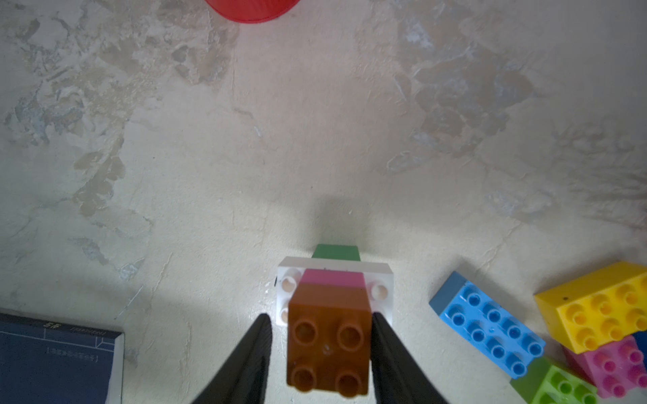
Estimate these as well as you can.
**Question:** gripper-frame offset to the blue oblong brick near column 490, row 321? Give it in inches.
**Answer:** 4.5 inches right, 1.9 inches down and 1.6 inches forward

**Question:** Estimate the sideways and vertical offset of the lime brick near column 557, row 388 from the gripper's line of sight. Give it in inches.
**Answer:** 6.2 inches right and 3.3 inches down

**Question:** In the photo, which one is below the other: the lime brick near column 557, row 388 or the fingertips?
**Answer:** the lime brick near column 557, row 388

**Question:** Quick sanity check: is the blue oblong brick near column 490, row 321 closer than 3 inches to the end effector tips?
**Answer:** nope

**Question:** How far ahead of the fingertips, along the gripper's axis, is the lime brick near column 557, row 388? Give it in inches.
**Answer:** 0.8 inches

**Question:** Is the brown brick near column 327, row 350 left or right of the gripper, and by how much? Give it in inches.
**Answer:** 0.1 inches right

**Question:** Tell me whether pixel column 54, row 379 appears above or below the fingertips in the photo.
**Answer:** below

